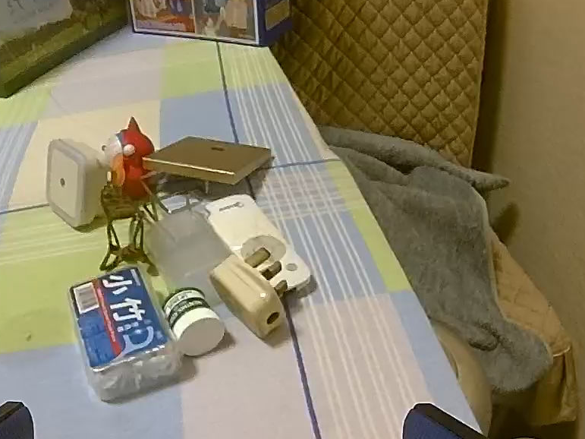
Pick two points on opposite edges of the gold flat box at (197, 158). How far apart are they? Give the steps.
Real size: about 9.8 cm
Endpoints: (154, 152), (264, 168)
Size in the image = sqrt((264 - 154)^2 + (168 - 152)^2) = 111 px
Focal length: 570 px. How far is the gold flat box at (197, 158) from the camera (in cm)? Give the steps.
Distance from the camera = focal length * real size / size in the image = 570 * 9.8 / 111 = 50.3 cm
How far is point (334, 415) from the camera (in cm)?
31.8
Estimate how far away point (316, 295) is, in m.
0.389
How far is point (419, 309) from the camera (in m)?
0.371
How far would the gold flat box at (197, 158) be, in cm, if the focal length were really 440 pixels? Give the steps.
Distance from the camera = focal length * real size / size in the image = 440 * 9.8 / 111 = 38.8 cm
